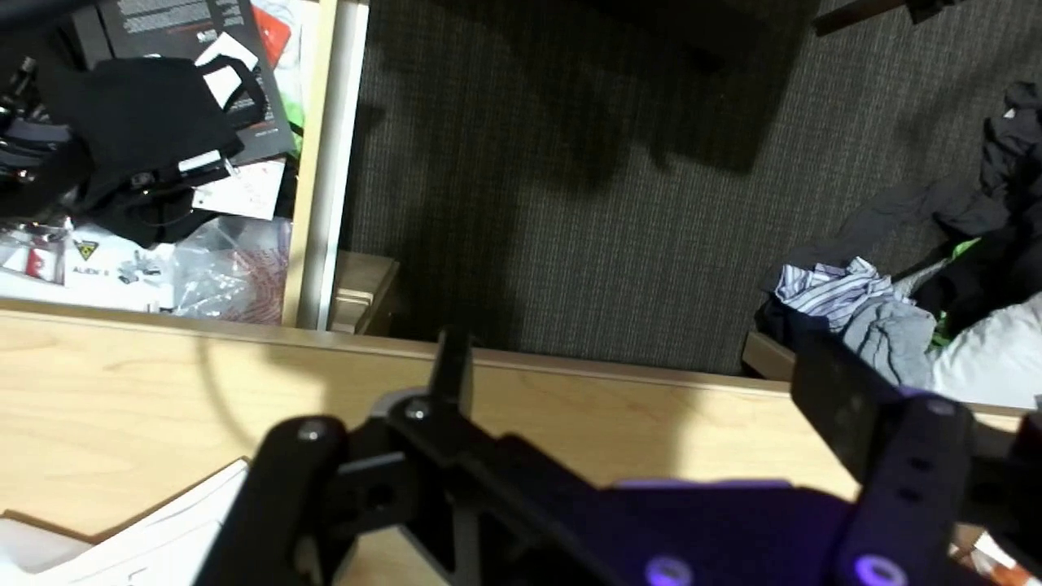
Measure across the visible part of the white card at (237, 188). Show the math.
Real size ~ 3.9 cm
Edges: (233, 215), (241, 166)
Size in the image = sqrt((241 - 233)**2 + (215 - 166)**2) = 50 px
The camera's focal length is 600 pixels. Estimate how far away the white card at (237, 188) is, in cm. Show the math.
Depth = focal length * real size / size in the image = 600 * 3.9 / 50 = 46.8 cm
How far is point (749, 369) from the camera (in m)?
1.205
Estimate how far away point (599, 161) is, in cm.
109.2
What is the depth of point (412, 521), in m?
0.116
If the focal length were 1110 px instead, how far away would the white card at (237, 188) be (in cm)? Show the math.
Depth = focal length * real size / size in the image = 1110 * 3.9 / 50 = 86.6 cm
